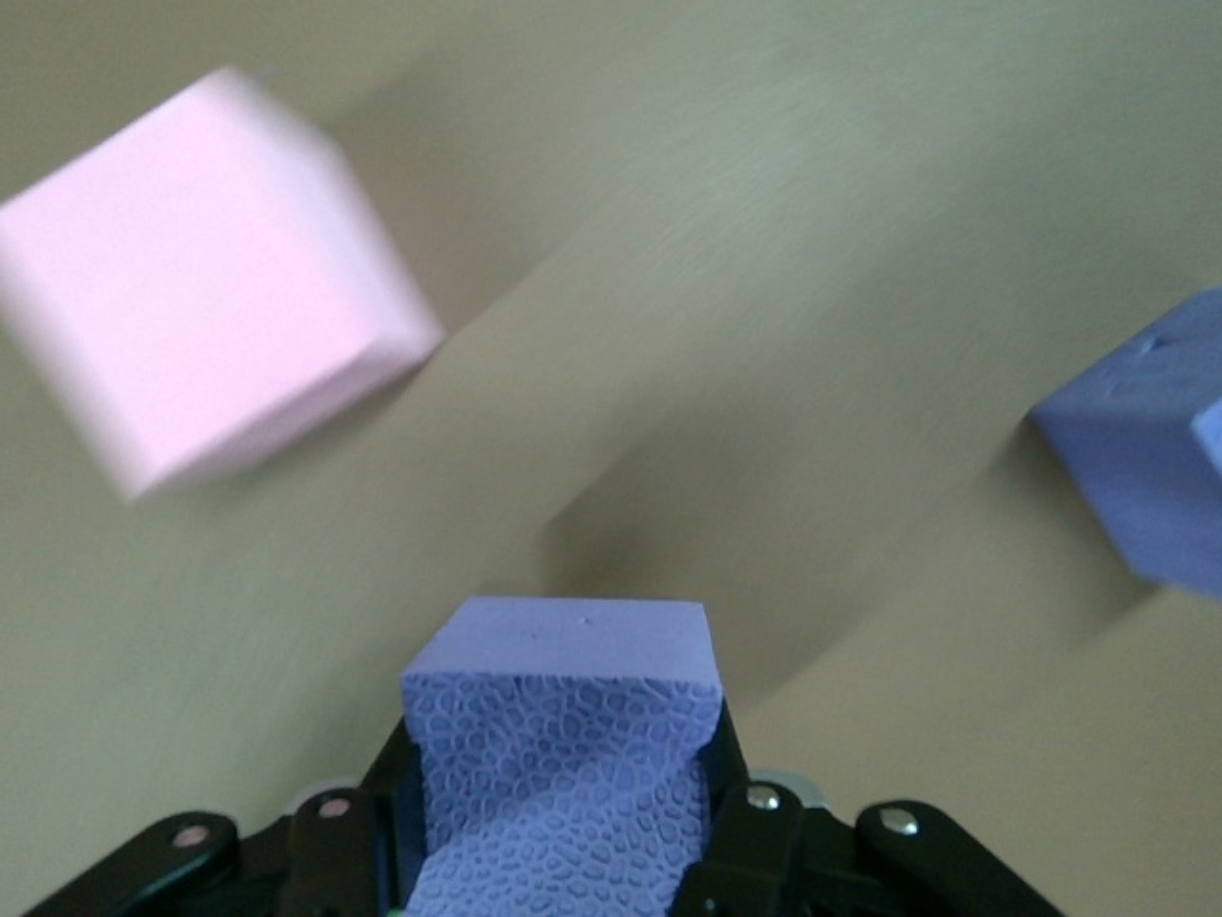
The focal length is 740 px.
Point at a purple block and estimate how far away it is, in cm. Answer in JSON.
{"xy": [562, 715], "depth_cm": 13.1}
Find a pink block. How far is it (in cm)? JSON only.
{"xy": [205, 287], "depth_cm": 15.2}
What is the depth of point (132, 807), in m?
0.234
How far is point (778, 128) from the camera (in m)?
0.204
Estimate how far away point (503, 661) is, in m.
0.137
